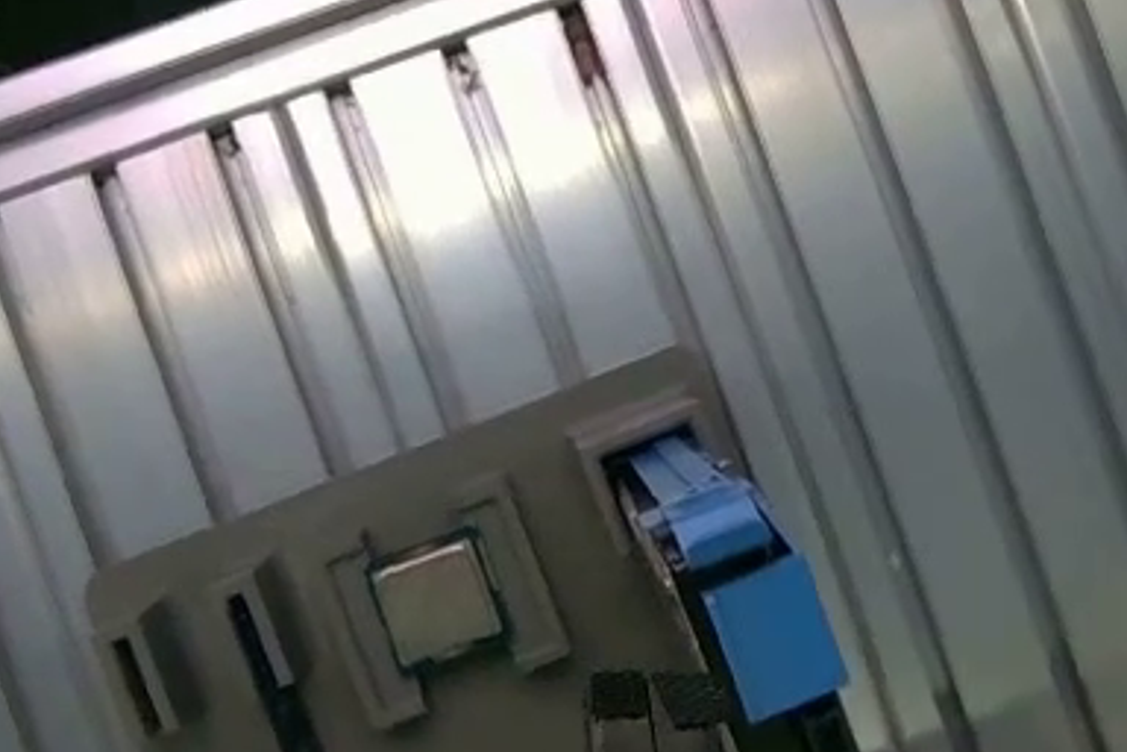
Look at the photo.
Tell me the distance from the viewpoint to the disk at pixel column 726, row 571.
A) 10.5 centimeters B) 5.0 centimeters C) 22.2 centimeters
C)
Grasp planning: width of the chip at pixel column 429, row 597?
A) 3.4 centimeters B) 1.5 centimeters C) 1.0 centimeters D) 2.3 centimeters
A)
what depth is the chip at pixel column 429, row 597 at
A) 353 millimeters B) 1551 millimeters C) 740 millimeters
A)
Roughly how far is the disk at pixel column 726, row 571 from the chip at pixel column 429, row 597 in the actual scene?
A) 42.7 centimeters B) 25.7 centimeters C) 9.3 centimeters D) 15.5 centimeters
D)
